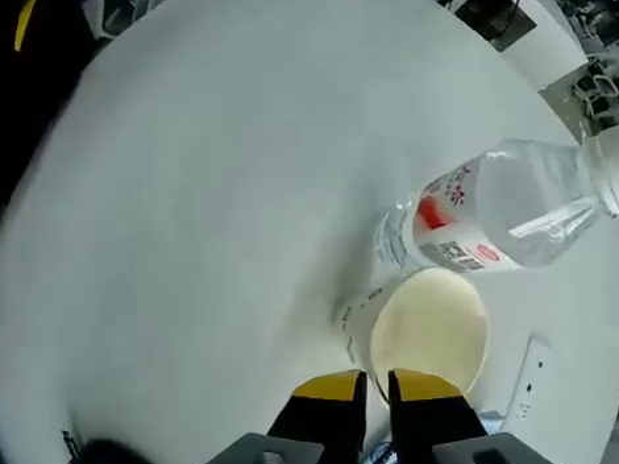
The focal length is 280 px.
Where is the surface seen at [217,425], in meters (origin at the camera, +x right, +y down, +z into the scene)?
(-0.073, 0.131, 0.156)

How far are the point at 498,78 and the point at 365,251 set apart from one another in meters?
0.38

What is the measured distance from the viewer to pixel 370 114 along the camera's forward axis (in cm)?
23.7

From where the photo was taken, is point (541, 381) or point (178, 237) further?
point (541, 381)

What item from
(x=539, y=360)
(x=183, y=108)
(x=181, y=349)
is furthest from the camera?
(x=539, y=360)

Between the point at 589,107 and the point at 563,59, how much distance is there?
8.994 feet

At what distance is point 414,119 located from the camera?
9.78 inches

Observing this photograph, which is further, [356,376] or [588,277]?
[588,277]

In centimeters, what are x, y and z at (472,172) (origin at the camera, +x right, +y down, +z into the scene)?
(7.4, -2.9, 11.2)

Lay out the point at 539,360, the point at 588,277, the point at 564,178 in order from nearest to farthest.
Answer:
the point at 564,178
the point at 539,360
the point at 588,277

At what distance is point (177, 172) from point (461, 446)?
220mm

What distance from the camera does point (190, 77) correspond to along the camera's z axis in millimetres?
207

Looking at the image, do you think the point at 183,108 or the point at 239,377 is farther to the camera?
the point at 183,108

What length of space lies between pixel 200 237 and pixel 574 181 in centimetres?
20.9

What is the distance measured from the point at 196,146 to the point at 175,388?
172 mm

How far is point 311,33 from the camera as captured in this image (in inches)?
9.70

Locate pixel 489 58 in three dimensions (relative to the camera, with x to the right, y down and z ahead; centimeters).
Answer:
(27.8, -30.2, 33.1)

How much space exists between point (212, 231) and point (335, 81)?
0.17 meters

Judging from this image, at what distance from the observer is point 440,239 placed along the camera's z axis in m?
0.13

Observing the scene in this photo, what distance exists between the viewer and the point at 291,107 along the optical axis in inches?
8.69

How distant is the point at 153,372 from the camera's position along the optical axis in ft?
0.51

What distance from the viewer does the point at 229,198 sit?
194 millimetres

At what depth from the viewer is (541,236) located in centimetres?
8.5
